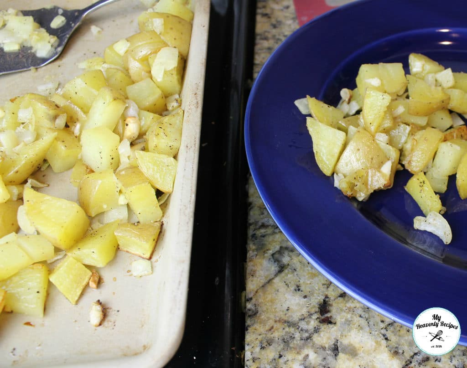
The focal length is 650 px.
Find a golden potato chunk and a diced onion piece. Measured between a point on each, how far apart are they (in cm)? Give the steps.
Golden potato chunk: pixel (55, 218), depth ~ 37.1 cm
Diced onion piece: pixel (434, 226), depth ~ 37.3 cm
Offset across the image ~ 21.6 cm
Depth offset = 37.3 - 37.1 = 0.2 cm
Straight-line distance = sqrt(offset across the image**2 + depth offset**2) = sqrt(21.6**2 + 0.2**2) = 21.6 cm
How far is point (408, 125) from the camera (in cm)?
40.9
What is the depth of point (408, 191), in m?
0.393
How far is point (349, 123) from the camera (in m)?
0.410
